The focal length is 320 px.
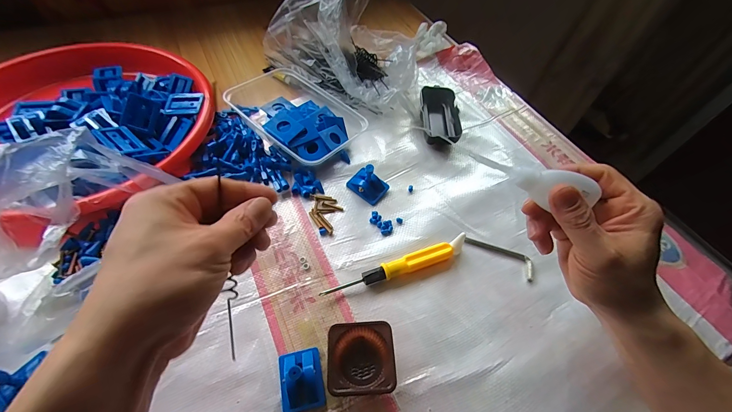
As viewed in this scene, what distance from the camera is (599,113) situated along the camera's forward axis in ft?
5.013

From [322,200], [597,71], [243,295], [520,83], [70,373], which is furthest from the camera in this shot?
[520,83]

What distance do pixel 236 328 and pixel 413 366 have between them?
16.2 cm

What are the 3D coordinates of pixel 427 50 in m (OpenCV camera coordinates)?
(0.109, -0.276, 0.563)

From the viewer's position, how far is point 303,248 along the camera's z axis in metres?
0.338

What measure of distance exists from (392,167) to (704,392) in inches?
13.32

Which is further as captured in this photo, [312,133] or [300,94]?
[300,94]

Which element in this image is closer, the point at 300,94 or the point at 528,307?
the point at 528,307

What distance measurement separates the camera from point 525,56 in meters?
1.378

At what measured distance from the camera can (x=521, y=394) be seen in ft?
0.890

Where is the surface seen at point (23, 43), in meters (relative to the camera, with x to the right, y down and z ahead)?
(-0.571, -0.272, 0.530)

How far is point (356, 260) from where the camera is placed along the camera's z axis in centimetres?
33.6

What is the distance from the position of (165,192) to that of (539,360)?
13.04 inches

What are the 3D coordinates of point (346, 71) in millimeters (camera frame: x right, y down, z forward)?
(-27, -186, 440)

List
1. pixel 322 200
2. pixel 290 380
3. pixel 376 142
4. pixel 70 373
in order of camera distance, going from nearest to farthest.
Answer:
pixel 70 373 → pixel 290 380 → pixel 322 200 → pixel 376 142

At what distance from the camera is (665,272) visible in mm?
356

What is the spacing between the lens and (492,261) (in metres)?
0.346

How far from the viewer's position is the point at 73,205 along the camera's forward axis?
0.896 feet

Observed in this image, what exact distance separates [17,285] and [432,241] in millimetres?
406

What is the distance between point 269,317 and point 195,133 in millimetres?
241

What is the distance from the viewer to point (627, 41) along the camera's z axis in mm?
1256

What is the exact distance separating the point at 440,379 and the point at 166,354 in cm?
21.3

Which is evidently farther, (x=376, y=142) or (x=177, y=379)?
(x=376, y=142)
